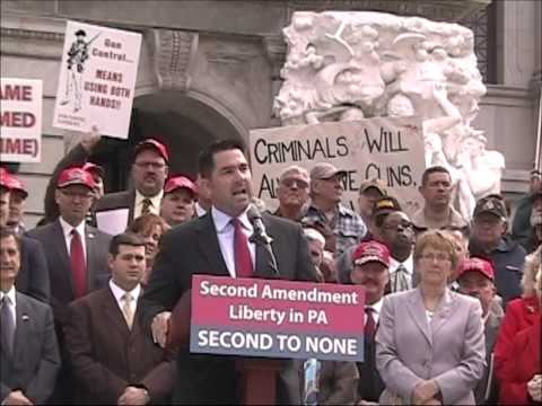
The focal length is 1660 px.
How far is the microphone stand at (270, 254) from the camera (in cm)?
732.0
